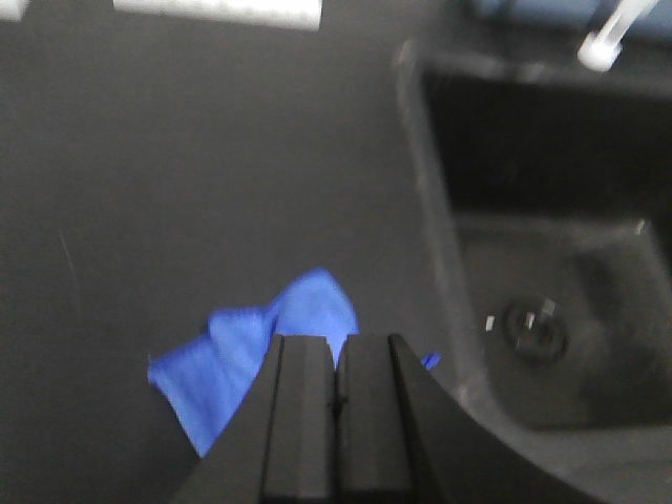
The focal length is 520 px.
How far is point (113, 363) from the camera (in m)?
0.342
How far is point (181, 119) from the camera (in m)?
0.475
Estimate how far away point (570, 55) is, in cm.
66.0
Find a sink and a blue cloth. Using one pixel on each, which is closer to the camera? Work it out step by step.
Sink: pixel (537, 263), depth: about 82.1 cm
Blue cloth: pixel (247, 362), depth: about 33.6 cm
Depths: 33.6 < 82.1
Closer: blue cloth
